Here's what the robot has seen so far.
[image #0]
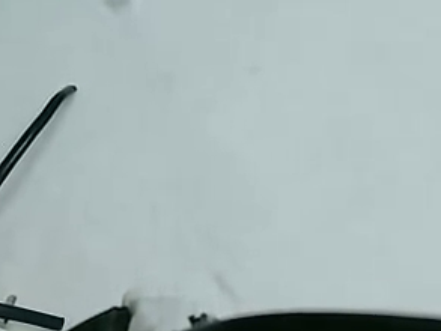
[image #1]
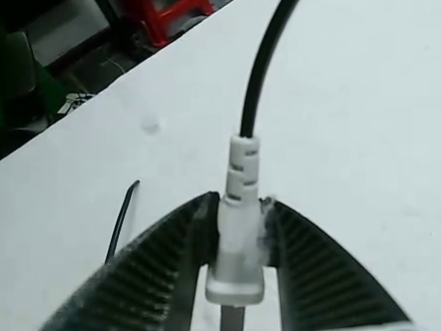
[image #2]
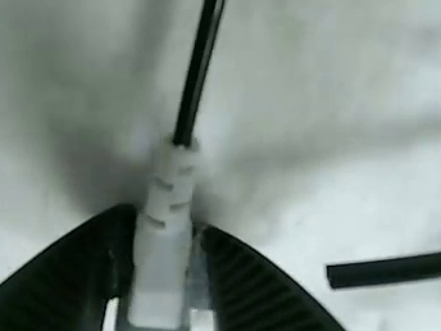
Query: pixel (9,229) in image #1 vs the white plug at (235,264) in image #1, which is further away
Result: pixel (9,229) in image #1
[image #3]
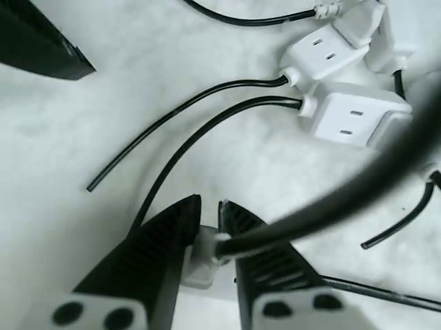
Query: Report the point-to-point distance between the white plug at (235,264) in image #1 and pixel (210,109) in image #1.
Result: about 29.8 cm
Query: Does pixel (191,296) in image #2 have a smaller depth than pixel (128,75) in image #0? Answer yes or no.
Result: yes
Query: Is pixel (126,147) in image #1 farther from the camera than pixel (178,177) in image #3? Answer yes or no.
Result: yes
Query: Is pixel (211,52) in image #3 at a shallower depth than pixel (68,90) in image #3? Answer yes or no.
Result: no
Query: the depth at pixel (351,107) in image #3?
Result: about 17.7 cm
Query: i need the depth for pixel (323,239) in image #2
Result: about 14.2 cm
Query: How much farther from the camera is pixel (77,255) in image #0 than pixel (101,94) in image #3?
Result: 9.3 cm
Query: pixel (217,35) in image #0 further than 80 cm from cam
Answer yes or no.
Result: no
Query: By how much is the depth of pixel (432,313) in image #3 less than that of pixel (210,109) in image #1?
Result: 25.3 cm
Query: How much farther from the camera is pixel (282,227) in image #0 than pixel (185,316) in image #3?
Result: 13.5 cm
